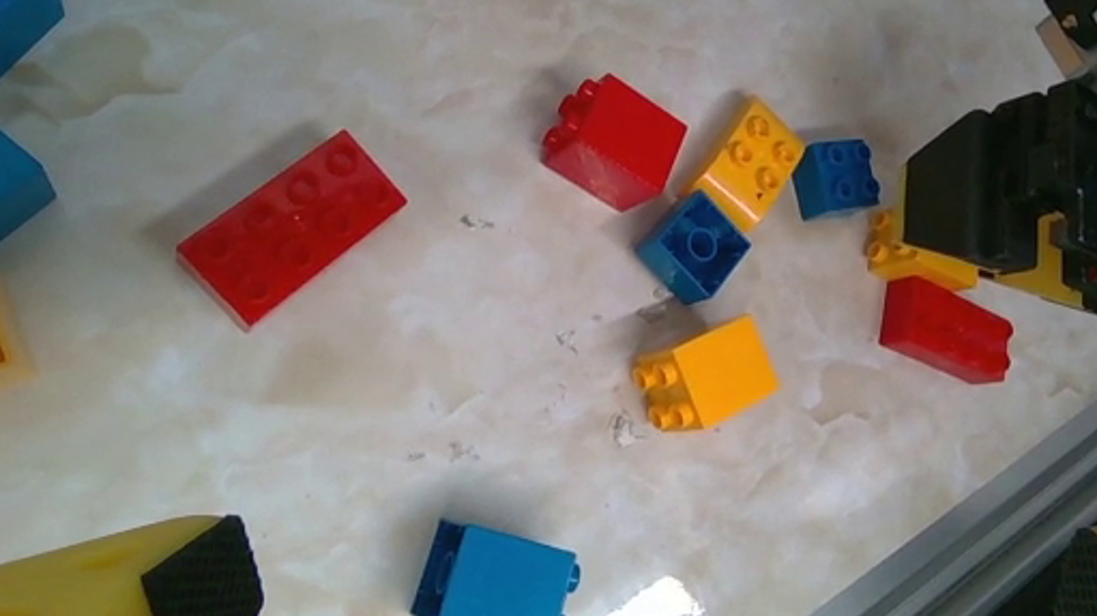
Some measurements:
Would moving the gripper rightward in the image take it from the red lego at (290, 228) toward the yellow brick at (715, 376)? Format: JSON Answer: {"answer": "yes"}
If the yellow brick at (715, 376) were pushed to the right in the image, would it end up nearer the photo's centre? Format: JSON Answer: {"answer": "no"}
